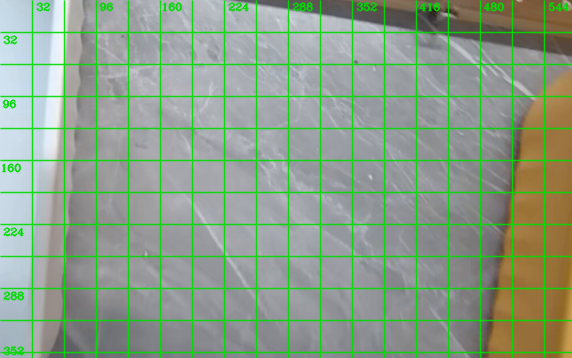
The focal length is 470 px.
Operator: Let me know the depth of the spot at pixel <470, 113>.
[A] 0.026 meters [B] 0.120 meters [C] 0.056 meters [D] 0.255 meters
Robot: [D] 0.255 meters
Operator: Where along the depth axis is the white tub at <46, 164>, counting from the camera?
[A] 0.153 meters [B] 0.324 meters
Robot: [A] 0.153 meters
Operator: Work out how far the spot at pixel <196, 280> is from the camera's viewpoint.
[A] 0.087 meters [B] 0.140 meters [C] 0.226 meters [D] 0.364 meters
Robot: [C] 0.226 meters
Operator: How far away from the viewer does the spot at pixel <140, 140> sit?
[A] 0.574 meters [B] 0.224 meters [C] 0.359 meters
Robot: [B] 0.224 meters
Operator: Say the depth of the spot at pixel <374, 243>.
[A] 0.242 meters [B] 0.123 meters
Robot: [A] 0.242 meters
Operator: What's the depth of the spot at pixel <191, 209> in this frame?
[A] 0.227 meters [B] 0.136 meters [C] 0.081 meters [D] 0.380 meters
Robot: [A] 0.227 meters
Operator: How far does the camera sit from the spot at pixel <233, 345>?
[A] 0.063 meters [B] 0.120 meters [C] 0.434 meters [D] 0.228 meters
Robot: [D] 0.228 meters
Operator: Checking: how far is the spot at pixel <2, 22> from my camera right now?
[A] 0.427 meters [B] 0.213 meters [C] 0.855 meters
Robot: [B] 0.213 meters
